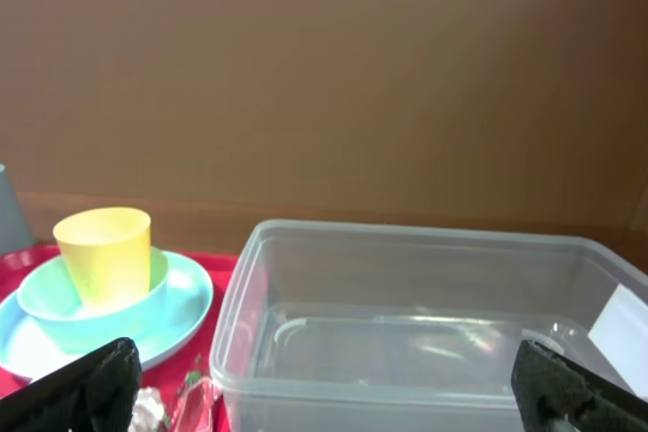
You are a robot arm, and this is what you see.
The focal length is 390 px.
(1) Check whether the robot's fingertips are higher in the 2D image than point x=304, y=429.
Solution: Yes.
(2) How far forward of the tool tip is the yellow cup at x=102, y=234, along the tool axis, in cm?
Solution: Ignoring sideways offset, the yellow cup at x=102, y=234 is ahead of the fingertips along the approach axis by 22.6 centimeters.
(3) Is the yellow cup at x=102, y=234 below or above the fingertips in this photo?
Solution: In the photo, the yellow cup at x=102, y=234 is above the fingertips.
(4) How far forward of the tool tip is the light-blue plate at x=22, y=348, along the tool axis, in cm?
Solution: Ignoring sideways offset, the light-blue plate at x=22, y=348 is ahead of the fingertips along the approach axis by 16.7 centimeters.
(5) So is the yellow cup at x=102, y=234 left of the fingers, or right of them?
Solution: With the gripper as reference, the yellow cup at x=102, y=234 sits to the left.
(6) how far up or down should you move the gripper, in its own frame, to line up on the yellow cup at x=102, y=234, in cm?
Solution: The TCP, moving up or down in the gripper frame to center on the yellow cup at x=102, y=234, needs to go 8.5 centimeters down.
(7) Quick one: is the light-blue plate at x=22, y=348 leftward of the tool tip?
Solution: Yes
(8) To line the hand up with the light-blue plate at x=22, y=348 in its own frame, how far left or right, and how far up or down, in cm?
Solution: The alignment correction needed for the light-blue plate at x=22, y=348 in the gripper's frame is 24.9 centimeters left and 15.8 centimeters down.
